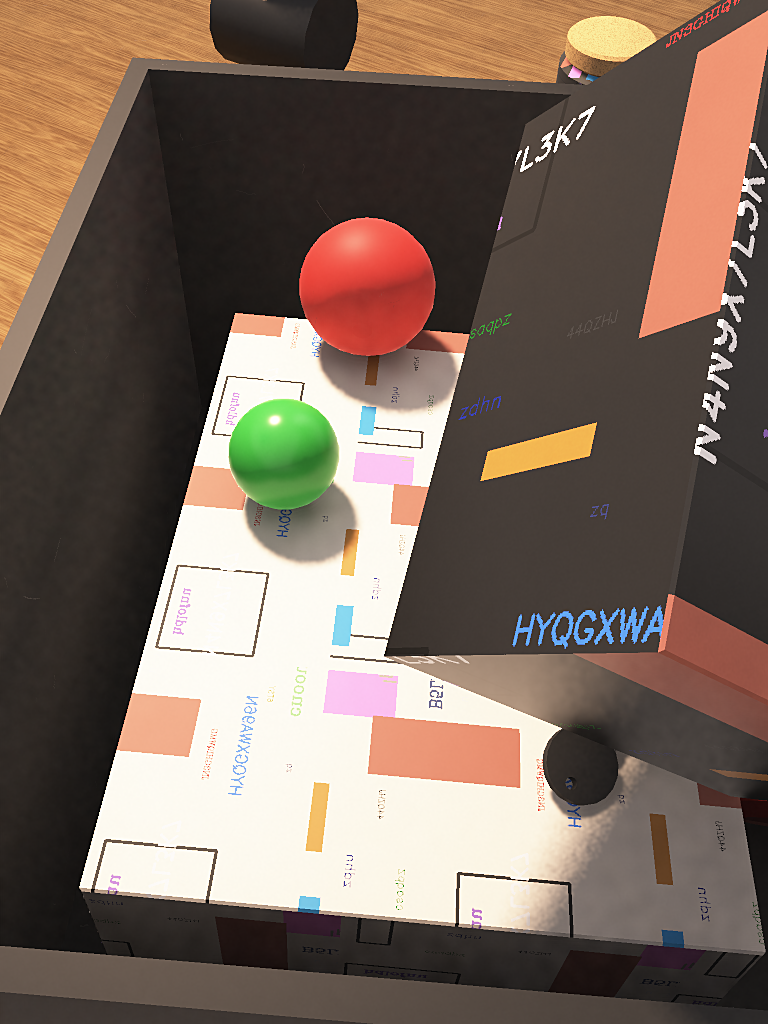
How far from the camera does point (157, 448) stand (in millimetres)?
540

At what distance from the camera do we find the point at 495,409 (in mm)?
274

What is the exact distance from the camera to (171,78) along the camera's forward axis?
0.476m

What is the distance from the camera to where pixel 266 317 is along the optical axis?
491 millimetres

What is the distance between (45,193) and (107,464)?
60.34 inches

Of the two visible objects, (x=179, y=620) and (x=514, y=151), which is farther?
(x=514, y=151)

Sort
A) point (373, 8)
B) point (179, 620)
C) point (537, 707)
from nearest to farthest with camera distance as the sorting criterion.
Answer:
point (537, 707), point (179, 620), point (373, 8)

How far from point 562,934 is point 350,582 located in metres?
0.144

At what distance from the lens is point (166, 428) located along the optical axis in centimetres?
55.7

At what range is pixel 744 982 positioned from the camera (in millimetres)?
437

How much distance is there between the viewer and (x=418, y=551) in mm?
277

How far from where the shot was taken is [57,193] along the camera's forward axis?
1813 millimetres

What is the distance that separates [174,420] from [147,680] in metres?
0.245

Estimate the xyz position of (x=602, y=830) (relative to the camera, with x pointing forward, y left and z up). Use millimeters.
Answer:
(329, -69, -101)

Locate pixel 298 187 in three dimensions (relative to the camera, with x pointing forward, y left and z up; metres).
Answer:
(0.516, 0.042, 0.161)

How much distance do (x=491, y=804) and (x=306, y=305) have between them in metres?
0.228

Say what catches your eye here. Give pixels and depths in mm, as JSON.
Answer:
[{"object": "ball", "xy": [283, 453], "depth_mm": 381}]

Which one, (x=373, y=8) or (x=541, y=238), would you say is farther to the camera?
(x=373, y=8)
